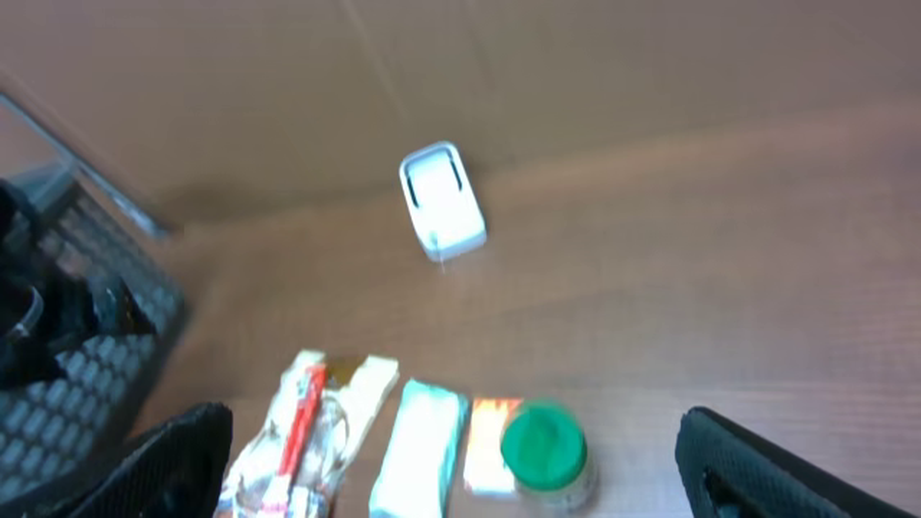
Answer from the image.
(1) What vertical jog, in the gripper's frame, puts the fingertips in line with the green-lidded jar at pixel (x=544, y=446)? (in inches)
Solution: Down: 8.2 inches
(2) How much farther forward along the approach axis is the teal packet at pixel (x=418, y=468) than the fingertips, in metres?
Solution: 0.249 metres
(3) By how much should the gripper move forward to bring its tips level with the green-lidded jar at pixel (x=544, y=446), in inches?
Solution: 7.6 inches
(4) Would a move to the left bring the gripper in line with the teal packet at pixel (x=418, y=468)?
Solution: Yes
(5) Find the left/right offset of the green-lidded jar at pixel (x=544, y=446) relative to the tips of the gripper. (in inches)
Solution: Right: 2.6 inches
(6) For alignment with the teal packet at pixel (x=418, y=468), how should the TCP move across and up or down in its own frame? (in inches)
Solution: Left: 1.5 inches, then down: 11.7 inches
